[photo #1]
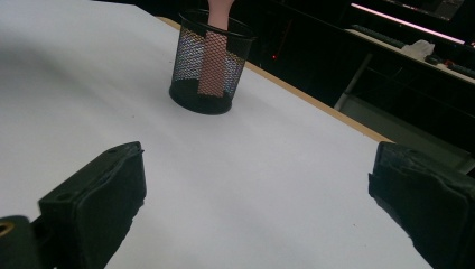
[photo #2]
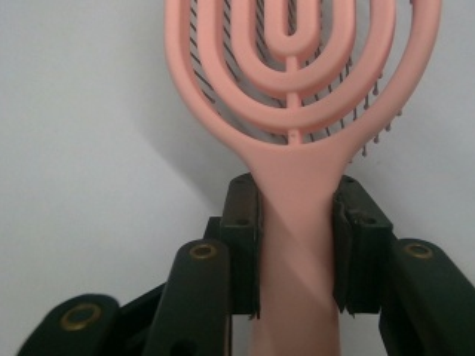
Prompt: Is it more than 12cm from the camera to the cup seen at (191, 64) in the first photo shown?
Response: Yes

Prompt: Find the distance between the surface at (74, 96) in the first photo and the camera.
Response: Approximately 24.3cm

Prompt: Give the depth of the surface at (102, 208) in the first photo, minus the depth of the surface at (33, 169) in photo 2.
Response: -6.4cm

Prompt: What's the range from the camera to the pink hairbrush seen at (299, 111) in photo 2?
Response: Approximately 7.5cm

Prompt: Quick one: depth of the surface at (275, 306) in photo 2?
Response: Approximately 7.4cm

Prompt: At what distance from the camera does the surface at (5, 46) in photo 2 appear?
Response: Approximately 13.6cm

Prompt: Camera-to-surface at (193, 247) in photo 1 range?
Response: Approximately 15.6cm

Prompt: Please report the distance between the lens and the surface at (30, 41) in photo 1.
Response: Approximately 30.2cm

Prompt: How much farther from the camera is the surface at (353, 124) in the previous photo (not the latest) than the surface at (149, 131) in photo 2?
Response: 33.7cm

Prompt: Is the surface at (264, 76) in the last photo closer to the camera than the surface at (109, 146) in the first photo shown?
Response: Yes

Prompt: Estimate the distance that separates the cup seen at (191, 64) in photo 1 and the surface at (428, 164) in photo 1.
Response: Approximately 23.6cm

